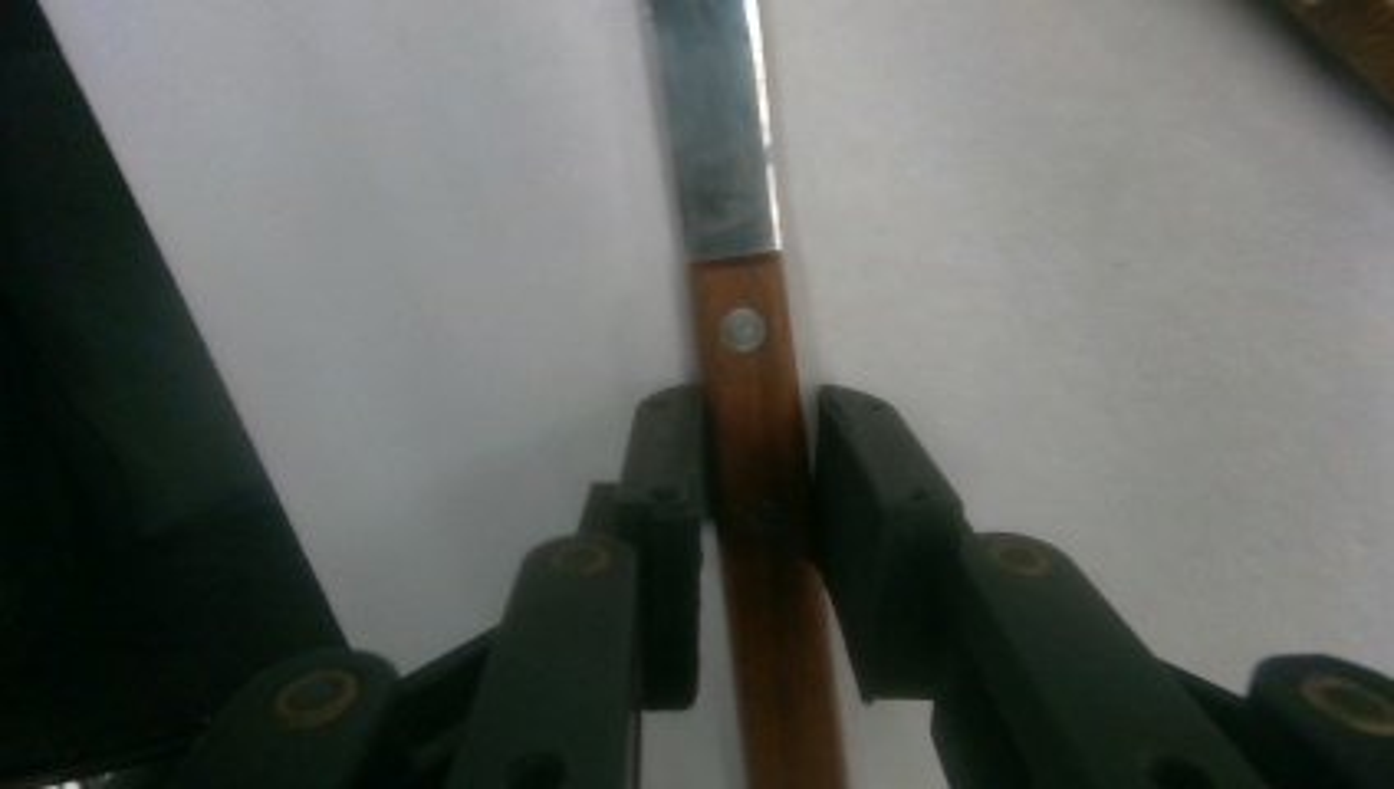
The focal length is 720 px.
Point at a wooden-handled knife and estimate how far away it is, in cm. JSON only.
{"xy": [734, 182], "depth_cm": 10.1}
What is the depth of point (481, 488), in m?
0.114
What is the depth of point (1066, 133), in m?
0.102
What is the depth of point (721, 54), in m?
0.097
